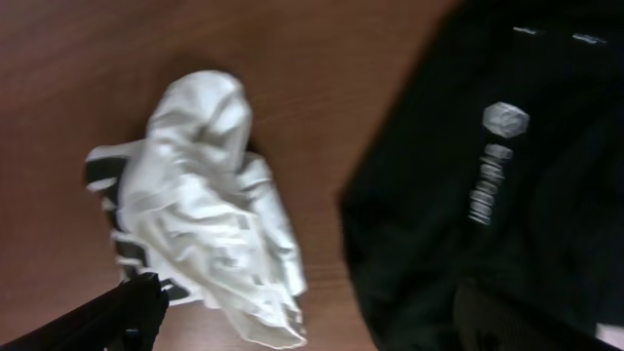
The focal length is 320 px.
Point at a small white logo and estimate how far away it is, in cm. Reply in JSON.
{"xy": [505, 118], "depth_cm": 23.8}
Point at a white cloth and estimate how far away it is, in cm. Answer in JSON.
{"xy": [196, 210], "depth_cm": 26.0}
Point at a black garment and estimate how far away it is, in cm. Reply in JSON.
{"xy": [525, 54], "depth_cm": 22.3}
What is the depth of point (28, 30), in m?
0.367
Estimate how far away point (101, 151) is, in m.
0.292
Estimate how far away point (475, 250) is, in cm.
25.7
